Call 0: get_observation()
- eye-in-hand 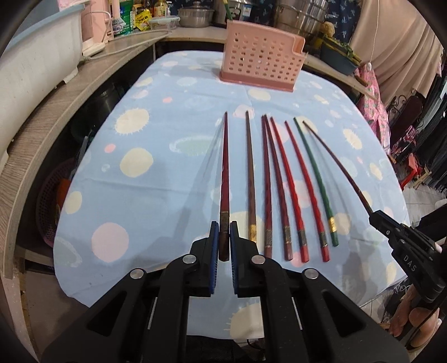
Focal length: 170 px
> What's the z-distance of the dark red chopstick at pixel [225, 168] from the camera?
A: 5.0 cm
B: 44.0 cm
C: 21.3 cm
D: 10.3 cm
C
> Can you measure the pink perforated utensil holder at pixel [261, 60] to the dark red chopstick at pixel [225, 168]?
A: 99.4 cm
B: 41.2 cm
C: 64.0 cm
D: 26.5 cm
D
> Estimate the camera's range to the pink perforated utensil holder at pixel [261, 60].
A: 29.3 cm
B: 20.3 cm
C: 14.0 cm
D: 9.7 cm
A
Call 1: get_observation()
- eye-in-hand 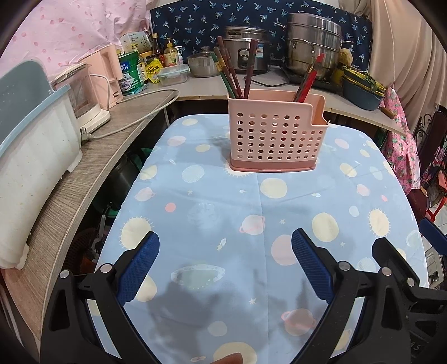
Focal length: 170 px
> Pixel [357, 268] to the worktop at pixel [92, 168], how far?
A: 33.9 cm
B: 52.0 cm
B
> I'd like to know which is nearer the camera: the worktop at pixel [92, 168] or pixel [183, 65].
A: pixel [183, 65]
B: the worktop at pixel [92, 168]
B
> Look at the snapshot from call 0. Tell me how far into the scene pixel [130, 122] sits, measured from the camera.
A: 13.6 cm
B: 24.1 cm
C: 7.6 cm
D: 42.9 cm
B
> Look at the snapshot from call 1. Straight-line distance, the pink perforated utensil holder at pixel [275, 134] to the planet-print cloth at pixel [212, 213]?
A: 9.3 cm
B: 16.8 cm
B
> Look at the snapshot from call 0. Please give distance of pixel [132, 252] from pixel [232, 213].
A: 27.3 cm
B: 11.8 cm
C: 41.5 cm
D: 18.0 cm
B
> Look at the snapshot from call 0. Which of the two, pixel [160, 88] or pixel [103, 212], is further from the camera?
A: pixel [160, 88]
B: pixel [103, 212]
A
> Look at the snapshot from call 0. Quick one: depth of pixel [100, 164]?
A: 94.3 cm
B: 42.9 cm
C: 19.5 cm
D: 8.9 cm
C
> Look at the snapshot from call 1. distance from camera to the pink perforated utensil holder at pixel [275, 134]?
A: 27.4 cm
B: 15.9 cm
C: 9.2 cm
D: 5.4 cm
A
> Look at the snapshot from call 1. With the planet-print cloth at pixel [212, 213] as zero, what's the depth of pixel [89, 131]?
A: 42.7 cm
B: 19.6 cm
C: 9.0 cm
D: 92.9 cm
C
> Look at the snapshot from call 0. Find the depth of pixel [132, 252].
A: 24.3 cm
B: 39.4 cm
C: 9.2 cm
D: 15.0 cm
D
